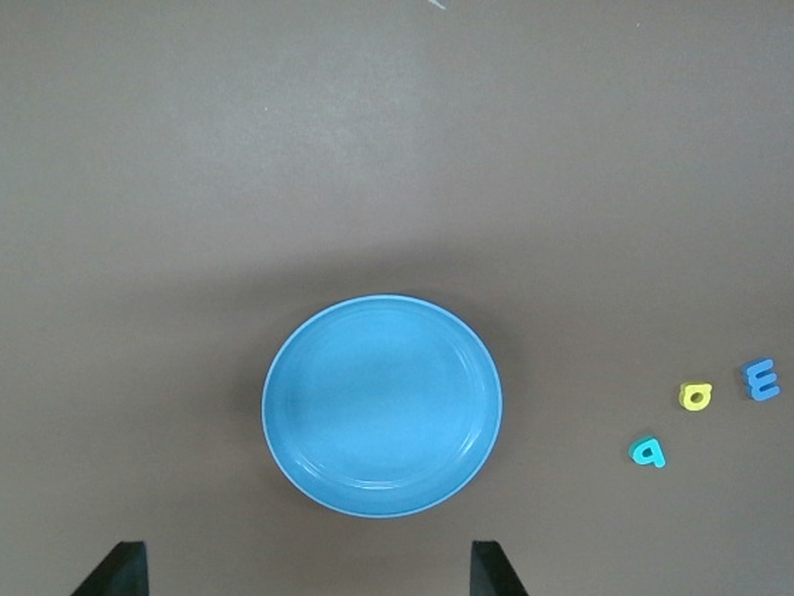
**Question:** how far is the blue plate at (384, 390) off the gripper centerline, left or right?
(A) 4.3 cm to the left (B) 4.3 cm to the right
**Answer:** (B)

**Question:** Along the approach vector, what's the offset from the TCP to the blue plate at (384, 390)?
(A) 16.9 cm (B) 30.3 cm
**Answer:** (B)

